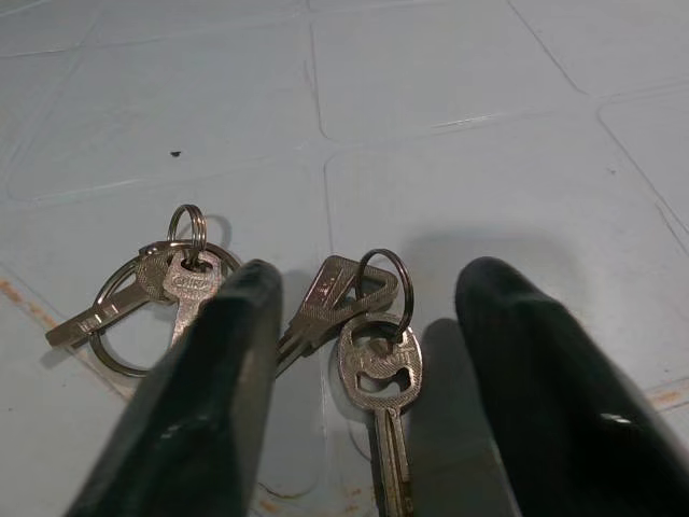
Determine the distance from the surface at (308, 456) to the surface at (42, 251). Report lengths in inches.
roughly 3.9 inches
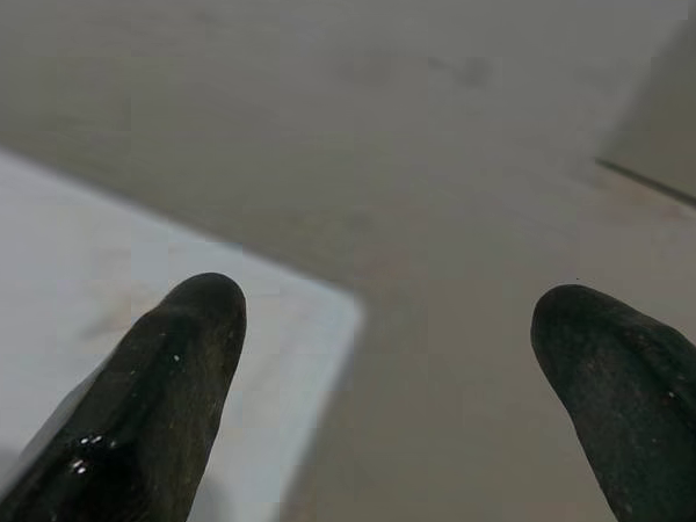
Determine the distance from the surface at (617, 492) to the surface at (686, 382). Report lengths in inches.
roughly 0.9 inches
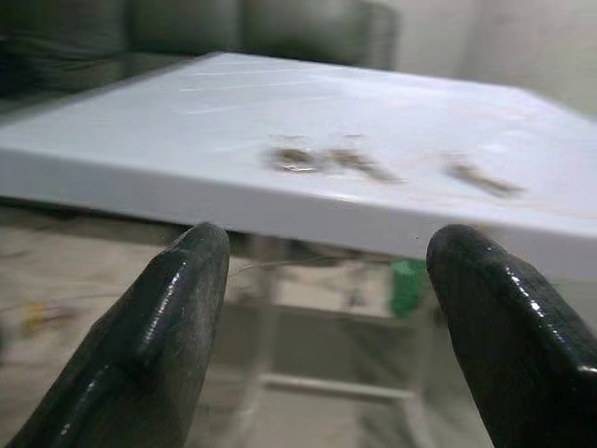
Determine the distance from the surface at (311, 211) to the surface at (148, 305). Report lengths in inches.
roughly 8.3 inches
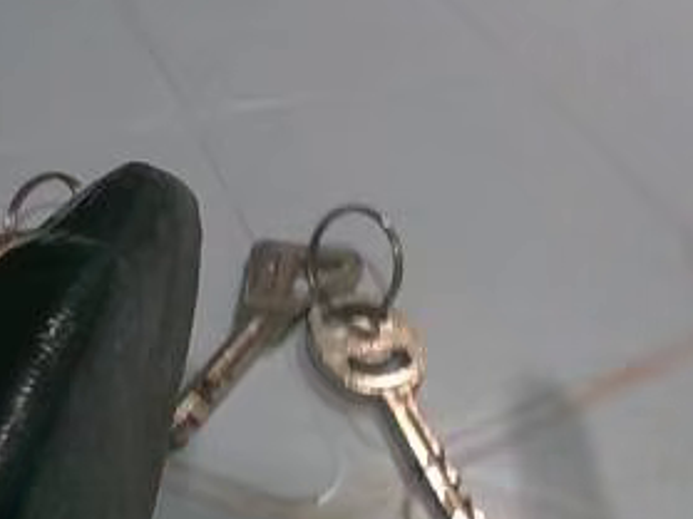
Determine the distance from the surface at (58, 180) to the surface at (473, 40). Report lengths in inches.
roughly 5.7 inches
